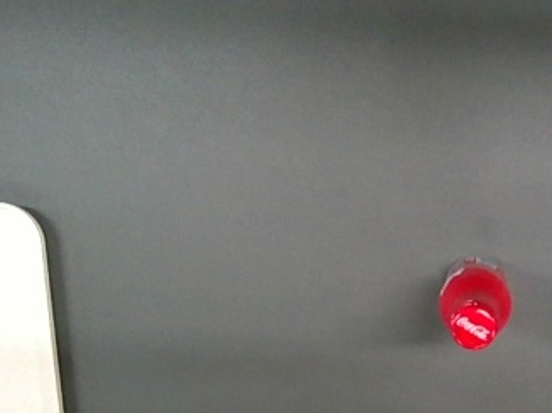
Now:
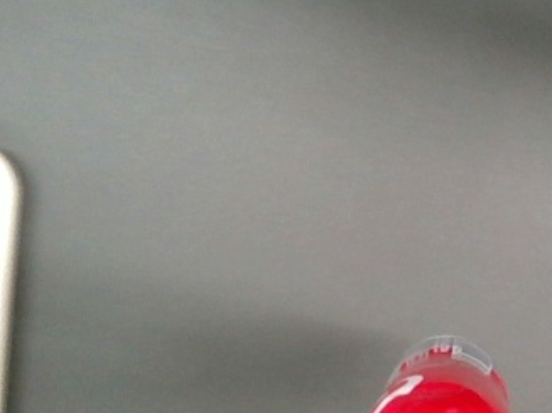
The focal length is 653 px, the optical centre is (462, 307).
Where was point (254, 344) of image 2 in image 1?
[255, 328]
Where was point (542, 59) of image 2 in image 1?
[446, 46]
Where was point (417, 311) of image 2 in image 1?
[384, 276]
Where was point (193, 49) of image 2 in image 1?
[161, 95]
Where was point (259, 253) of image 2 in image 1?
[245, 252]
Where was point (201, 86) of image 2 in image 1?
[173, 124]
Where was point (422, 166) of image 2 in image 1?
[364, 154]
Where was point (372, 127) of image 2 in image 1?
[317, 130]
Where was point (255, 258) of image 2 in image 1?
[243, 257]
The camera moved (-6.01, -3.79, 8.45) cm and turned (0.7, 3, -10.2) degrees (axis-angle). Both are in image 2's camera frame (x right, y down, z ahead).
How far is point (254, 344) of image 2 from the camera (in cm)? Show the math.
Same point in image 1: (255, 328)
Lens distortion: small
With the camera's turn undone = (255, 328) rotated by (-0.7, -3, 10.2) degrees = (216, 296)
Disparity in y = 296 - 344 = -48 px
Pixels from centre = 296 - 307 = -11 px
Depth = (focal length × move down - pixels from centre × move ahead) / disparity = (653 × (-3.79) - (-11) × 8.45) / (-48) = (-2474.87 - (-92.95)) / (-48) = -2381.92 / (-48) = 49.6 cm
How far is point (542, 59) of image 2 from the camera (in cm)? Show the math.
Same point in image 1: (446, 46)
Lens distortion: small
With the camera's turn undone = (446, 46) rotated by (-0.7, -3, 10.2) degrees = (458, 53)
Disparity in x = 458 - 542 = -84 px
Pixels from centre = 458 - 462 = -4 px
Depth = (focal length × move right - pixels from centre × move ahead) / disparity = (653 × (-6.01) - (-4) × 8.45) / (-84) = (-3924.53 - (-33.8)) / (-84) = -3890.73 / (-84) = 46.3 cm
